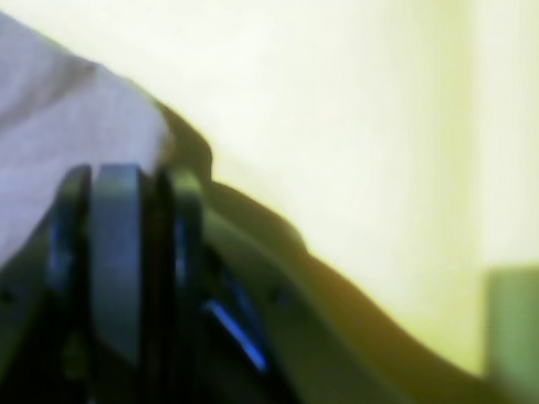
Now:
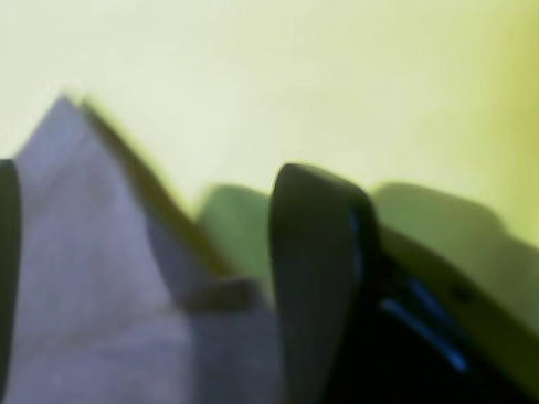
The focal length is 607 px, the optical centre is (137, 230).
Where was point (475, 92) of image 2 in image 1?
[350, 18]
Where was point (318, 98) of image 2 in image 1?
[173, 74]
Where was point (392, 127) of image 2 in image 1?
[267, 83]
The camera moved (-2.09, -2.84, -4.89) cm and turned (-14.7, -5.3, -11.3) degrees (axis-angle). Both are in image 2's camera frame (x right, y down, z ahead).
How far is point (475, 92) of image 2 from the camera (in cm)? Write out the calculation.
Same point in image 1: (350, 18)
Lens distortion: small
Without the rotation = (350, 18) rotated by (14.7, 5.3, 11.3) degrees = (510, -129)
Disparity in y = -129 - 92 = -221 px
Pixels from centre = -129 - 230 = -359 px
Depth = (focal length * move down - pixels from centre * move ahead) / disparity = (607 * (-2.84) - (-359) * (-4.89)) / (-221) = (-1723.88 - 1755.51) / (-221) = -3479.39 / (-221) = 15.7 cm
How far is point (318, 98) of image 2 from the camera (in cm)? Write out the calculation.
Same point in image 1: (173, 74)
Lens distortion: small
Without the rotation = (173, 74) rotated by (14.7, 5.3, 11.3) degrees = (287, -93)
Disparity in y = -93 - 98 = -191 px
Pixels from centre = -93 - 230 = -323 px
Depth = (focal length * move down - pixels from centre * move ahead) / disparity = (607 * (-2.84) - (-323) * (-4.89)) / (-191) = (-1723.88 - 1579.47) / (-191) = -3303.35 / (-191) = 17.3 cm
